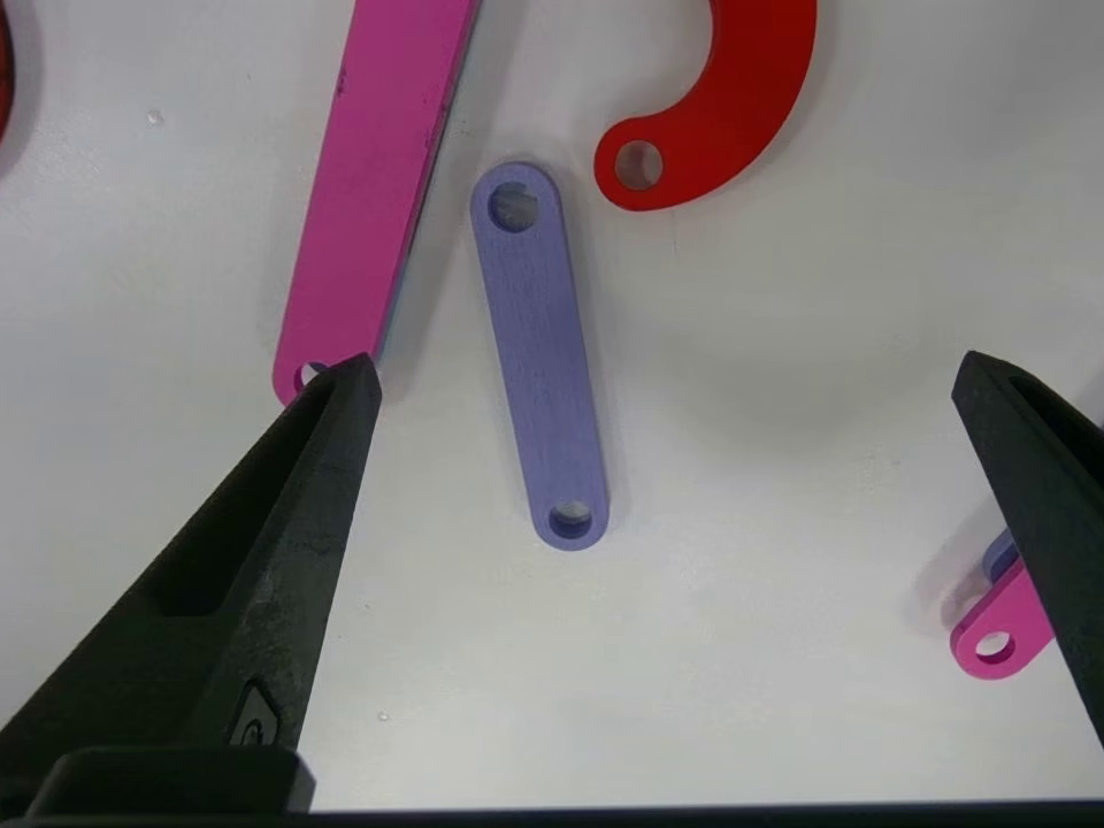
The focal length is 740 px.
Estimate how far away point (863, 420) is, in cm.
17.2
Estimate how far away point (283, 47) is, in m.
0.146
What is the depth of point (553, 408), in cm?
16.6
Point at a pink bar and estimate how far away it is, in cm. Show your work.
Pixel: (345, 216)
Opposite edges: (312, 186), (419, 210)
Size in pixels = sqrt((419 - 312)^2 + (210 - 186)^2) = 110 px
Actual size ≈ 2.1 cm
Depth = focal length * actual size / size in pixels = 740 * 2.1 / 110 = 14.1 cm
